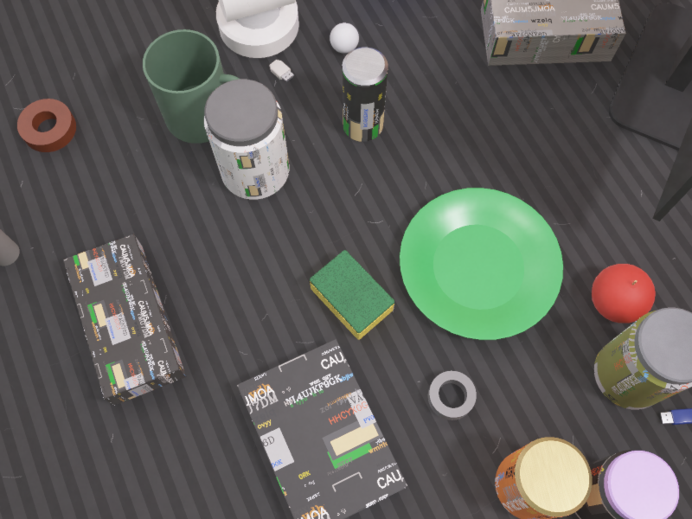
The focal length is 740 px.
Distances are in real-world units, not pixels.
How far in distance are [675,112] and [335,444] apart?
2.028ft

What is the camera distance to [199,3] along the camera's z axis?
1052mm

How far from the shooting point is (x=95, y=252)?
870 millimetres

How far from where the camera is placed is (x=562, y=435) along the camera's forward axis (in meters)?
0.831

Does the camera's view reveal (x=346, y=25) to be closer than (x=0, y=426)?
No

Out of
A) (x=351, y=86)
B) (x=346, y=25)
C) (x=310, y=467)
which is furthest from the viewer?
(x=346, y=25)

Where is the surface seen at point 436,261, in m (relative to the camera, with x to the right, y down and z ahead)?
(0.110, 0.003, 0.904)

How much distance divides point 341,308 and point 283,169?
191 millimetres

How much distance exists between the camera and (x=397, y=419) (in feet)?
2.750

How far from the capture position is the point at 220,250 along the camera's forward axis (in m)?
0.914

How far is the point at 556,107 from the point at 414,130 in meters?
0.193

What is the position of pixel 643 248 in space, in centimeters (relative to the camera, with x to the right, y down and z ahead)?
(36.7, -1.3, 91.4)

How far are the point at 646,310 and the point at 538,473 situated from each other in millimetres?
248

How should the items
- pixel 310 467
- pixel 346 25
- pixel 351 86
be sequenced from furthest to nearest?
1. pixel 346 25
2. pixel 351 86
3. pixel 310 467

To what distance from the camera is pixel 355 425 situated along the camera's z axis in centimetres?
80.5

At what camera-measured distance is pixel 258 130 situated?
2.658ft

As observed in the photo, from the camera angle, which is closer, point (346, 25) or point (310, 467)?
point (310, 467)

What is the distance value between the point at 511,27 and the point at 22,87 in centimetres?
65.7

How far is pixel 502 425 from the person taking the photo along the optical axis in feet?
2.742

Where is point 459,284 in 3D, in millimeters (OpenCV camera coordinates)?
(137, 30, 893)

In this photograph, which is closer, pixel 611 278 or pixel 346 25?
pixel 611 278

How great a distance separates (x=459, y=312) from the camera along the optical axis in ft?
2.871

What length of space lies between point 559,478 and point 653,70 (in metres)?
0.586
